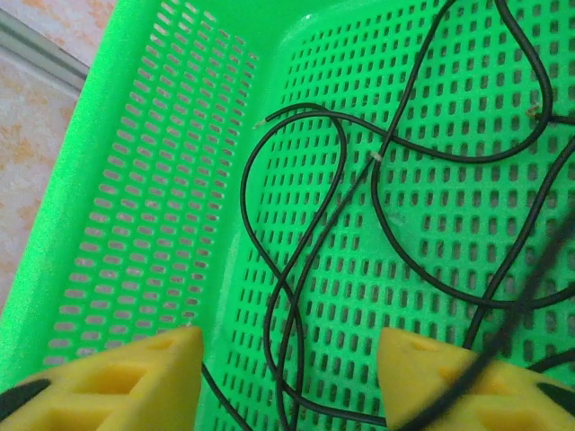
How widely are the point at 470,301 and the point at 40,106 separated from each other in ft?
1.74

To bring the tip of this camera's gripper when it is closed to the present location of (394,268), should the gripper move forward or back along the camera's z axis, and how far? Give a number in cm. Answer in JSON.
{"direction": "forward", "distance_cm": 6.9}

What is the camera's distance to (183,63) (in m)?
0.20

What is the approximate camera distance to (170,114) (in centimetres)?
19.3

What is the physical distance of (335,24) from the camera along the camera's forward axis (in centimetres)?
22.6

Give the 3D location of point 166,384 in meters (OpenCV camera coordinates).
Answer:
(-0.024, 0.033, 0.067)

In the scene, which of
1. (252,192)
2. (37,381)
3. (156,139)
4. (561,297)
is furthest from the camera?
(252,192)

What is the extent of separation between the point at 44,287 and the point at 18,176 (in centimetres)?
37.7

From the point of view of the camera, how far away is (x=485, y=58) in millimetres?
168

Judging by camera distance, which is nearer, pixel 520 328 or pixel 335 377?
pixel 520 328

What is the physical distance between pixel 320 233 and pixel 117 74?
0.13 meters

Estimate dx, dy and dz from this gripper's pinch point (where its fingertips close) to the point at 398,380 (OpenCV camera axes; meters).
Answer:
(0.024, 0.002, -0.016)

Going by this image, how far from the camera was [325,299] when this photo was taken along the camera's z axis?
0.17 meters

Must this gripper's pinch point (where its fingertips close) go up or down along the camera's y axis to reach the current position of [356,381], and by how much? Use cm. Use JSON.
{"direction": "down", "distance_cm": 3.9}

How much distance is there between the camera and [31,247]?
152 mm

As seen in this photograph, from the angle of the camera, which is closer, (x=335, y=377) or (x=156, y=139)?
(x=335, y=377)

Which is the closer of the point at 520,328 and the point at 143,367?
the point at 143,367

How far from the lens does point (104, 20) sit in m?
0.36

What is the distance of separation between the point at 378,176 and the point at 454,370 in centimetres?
11.9

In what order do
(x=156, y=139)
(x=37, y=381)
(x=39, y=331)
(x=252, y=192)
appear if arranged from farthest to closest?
(x=252, y=192)
(x=156, y=139)
(x=39, y=331)
(x=37, y=381)

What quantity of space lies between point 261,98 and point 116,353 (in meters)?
0.19

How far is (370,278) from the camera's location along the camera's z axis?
16.4 cm

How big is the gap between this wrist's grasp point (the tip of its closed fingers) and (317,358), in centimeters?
8.1

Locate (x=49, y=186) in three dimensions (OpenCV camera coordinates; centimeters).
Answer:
(-11.0, -1.2, 15.9)

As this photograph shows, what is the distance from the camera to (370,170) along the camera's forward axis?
0.595 ft

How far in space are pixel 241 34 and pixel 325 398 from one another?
0.22 m

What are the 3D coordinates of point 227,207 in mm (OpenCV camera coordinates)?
(-38, -3, 213)
